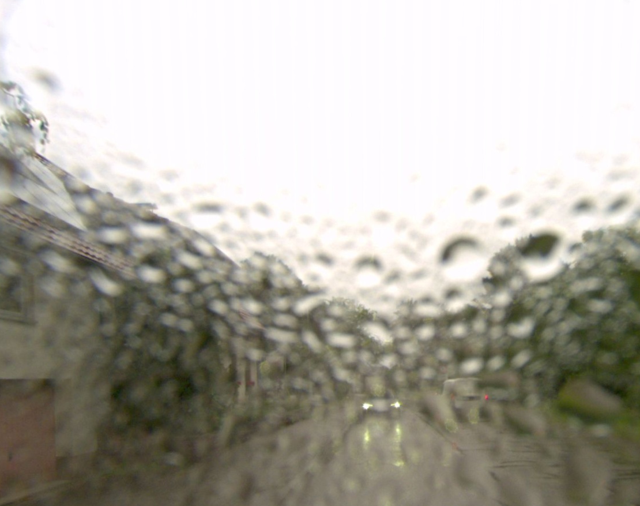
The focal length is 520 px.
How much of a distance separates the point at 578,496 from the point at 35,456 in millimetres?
9137

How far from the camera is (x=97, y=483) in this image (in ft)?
32.3

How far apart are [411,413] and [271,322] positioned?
83.3ft

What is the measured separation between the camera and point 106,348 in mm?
11663

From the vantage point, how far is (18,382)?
8.94 metres

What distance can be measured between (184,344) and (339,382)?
34.2 metres

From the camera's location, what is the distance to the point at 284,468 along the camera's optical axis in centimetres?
1026

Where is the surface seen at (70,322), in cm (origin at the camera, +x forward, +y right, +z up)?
(1055, -461, -139)

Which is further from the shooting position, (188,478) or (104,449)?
(104,449)

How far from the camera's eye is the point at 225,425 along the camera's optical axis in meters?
12.5

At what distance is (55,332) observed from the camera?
32.9 ft

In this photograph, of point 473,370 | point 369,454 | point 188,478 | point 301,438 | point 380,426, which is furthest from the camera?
point 473,370

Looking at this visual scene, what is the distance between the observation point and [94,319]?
37.4ft

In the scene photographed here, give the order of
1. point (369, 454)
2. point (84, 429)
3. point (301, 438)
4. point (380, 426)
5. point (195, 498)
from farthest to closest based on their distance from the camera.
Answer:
point (380, 426) > point (301, 438) > point (369, 454) > point (84, 429) > point (195, 498)

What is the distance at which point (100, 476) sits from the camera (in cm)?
1046

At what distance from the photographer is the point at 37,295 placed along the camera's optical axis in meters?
9.76

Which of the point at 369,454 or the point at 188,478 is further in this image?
the point at 369,454

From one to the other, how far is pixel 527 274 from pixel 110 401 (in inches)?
1373

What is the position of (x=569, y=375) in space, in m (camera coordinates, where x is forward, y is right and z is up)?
(20.13, 10.36, -4.87)

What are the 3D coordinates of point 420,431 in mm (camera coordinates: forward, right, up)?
(16686, 3423, -5929)

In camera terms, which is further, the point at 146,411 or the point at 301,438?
the point at 301,438

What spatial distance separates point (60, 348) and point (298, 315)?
43.3 metres

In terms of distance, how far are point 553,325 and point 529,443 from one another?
8893 mm
